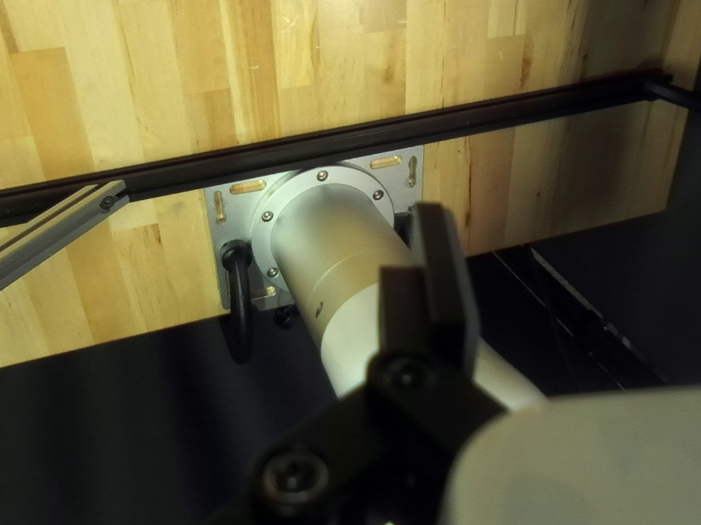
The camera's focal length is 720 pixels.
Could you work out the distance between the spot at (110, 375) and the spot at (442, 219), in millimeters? around 817 millimeters
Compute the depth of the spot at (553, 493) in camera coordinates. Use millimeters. around 69 millimeters
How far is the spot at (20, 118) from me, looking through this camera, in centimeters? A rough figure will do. around 49 centimeters
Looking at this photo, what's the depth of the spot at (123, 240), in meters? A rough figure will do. around 0.57 meters
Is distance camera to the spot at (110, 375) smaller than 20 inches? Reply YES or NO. NO
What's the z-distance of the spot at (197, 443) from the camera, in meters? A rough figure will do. around 0.79 meters
